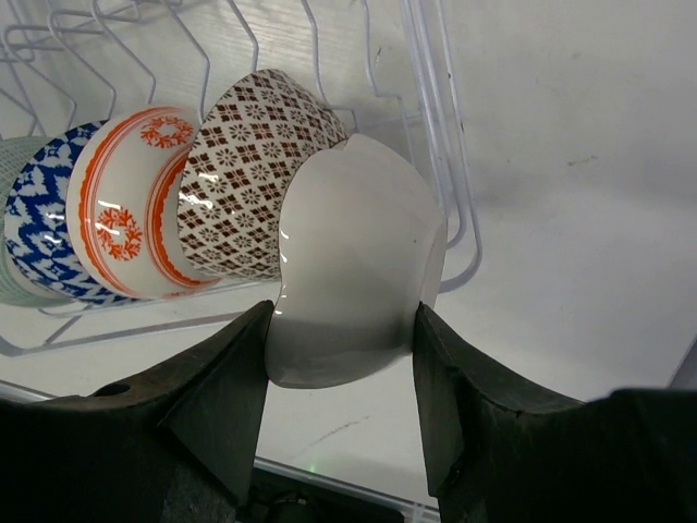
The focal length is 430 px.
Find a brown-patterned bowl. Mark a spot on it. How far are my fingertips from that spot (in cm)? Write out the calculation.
Where the fingertips would meet: pixel (341, 312), depth: about 14.9 cm
Brown-patterned bowl: pixel (267, 124), depth: about 18.4 cm
Ahead = object depth - fingertip depth = 18.4 - 14.9 = 3.5 cm
Right of the fingertips: about -3.3 cm
Down from the fingertips: about -7.6 cm
Straight-line distance = sqrt(ahead^2 + right^2 + down^2) = sqrt(3.5^2 + (-3.3)^2 + (-7.6)^2) = 9.0 cm
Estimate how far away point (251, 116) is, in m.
0.18
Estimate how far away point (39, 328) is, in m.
0.41
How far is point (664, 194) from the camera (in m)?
0.28
